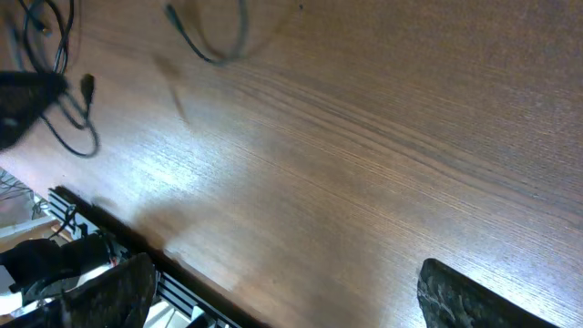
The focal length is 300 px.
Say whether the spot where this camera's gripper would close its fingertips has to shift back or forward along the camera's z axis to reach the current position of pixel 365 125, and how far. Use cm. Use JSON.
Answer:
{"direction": "forward", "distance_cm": 23.0}

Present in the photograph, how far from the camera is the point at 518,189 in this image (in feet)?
0.897

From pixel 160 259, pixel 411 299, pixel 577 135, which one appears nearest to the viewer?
pixel 577 135

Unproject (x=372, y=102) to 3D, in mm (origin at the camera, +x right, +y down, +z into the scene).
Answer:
(89, -66, 317)

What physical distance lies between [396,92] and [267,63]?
158 millimetres

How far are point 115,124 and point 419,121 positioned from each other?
1.590 ft

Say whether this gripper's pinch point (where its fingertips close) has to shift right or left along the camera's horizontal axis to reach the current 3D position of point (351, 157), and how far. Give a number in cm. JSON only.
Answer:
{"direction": "right", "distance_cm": 7.1}

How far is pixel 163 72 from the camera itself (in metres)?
0.440

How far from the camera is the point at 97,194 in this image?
577 mm

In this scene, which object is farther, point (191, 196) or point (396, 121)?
point (191, 196)

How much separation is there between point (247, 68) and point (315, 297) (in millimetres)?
314

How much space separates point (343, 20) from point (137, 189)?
17.11 inches

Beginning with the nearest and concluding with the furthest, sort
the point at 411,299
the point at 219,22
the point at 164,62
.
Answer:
1. the point at 411,299
2. the point at 219,22
3. the point at 164,62

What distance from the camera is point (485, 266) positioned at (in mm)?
298

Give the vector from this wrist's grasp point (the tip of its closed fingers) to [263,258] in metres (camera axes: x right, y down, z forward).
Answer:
(-0.036, 0.101, 0.328)

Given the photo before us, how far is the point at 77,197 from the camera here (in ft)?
2.004

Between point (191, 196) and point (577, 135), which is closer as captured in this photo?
point (577, 135)

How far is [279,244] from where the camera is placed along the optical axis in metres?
0.407

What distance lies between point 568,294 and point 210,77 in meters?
0.456

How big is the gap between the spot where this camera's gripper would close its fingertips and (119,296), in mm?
47

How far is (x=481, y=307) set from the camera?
0.066 metres

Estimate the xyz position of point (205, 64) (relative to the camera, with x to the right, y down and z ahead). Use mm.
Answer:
(-114, -136, 404)

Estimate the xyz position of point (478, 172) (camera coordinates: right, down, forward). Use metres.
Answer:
(0.184, 0.009, 0.285)

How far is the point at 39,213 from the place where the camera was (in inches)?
93.46

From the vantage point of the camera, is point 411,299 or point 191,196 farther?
point 191,196

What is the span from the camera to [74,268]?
46.6 centimetres

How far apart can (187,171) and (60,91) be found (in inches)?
7.91
